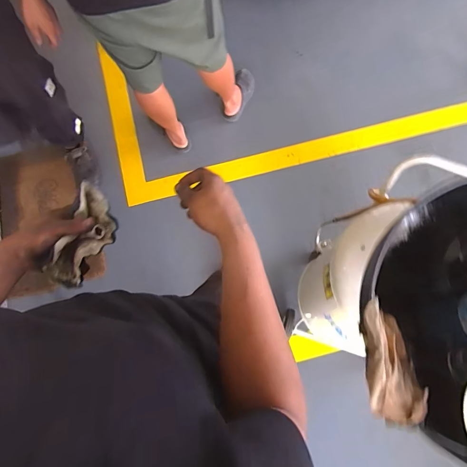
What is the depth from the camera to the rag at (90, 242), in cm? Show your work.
Opposite edges: (98, 187), (55, 283)
Actual size across the line of sight ≈ 16.4 cm
Size in pixels = sqrt((98 - 55)^2 + (283 - 187)^2) = 105 px
Focal length ≈ 340 px
Depth = focal length * actual size / size in pixels = 340 * 16.4 / 105 = 53.1 cm
